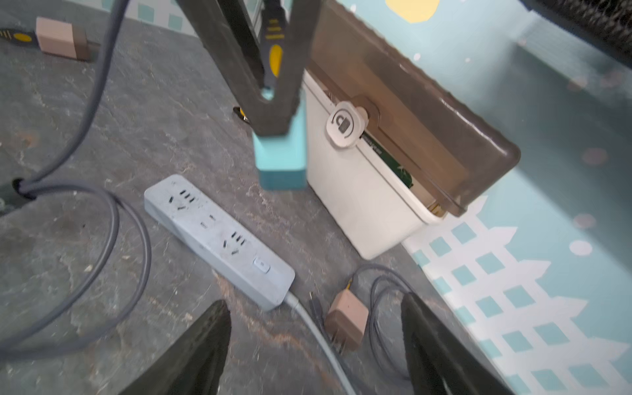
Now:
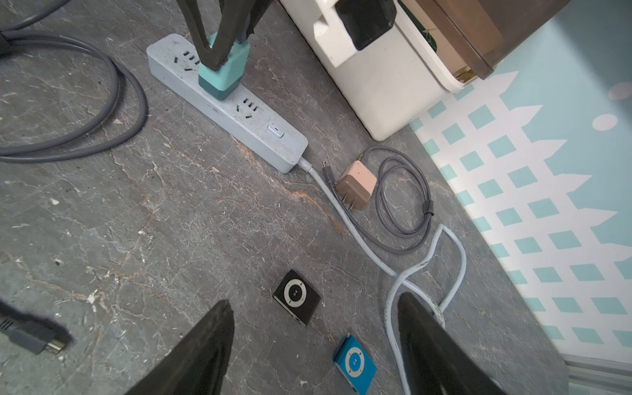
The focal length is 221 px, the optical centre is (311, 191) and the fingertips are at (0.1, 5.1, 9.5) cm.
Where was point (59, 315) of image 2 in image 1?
out of view
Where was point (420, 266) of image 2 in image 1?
out of view
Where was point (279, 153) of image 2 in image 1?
[263, 292]
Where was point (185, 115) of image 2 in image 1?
[167, 252]
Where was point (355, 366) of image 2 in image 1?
out of view
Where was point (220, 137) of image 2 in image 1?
[200, 275]
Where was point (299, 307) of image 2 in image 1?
out of view
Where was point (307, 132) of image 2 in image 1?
[294, 258]
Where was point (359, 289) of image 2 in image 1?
out of view
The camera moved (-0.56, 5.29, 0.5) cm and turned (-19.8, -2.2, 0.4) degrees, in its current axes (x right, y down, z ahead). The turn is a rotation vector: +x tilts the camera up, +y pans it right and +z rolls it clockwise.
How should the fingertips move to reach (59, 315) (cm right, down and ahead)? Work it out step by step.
In image 1: out of view, so can't triangulate
Estimated depth ≈ 14.4 cm
Right of the camera ≈ -16.4 cm
Down from the camera ≈ 7.6 cm
From the fingertips = (right, down, depth) - fingertips = (-16.4, 7.6, 14.4) - (0.1, 5.1, 9.5) = (-16.5, 2.5, 4.9) cm
Would the fingertips close on that exact spot? no
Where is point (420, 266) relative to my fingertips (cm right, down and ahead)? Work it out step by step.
In image 1: out of view, so can't triangulate
Estimated depth ≈ 26.5 cm
Right of the camera ≈ 13.1 cm
Down from the camera ≈ 8.4 cm
From the fingertips = (right, down, depth) - fingertips = (13.1, 8.4, 26.5) - (0.1, 5.1, 9.5) = (13.0, 3.3, 17.0) cm
Would the fingertips close on that exact spot? no
